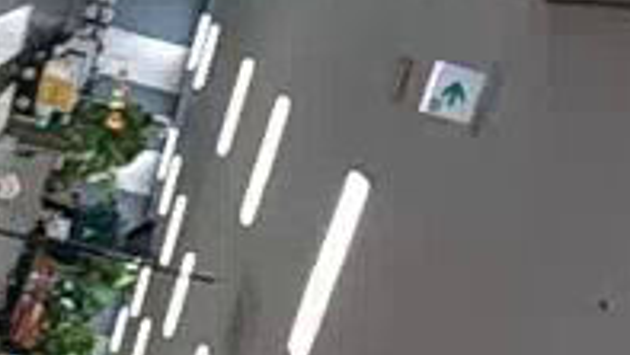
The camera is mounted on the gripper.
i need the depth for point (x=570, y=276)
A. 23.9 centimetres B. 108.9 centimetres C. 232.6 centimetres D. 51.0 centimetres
C
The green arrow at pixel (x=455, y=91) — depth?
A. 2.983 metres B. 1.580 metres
A
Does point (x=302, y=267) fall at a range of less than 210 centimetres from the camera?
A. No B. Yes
A
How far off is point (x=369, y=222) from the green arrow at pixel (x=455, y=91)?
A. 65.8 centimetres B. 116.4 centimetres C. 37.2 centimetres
B
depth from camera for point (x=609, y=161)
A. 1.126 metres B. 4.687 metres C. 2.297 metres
C
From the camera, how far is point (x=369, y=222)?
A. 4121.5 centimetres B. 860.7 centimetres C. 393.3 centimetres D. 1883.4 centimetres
C
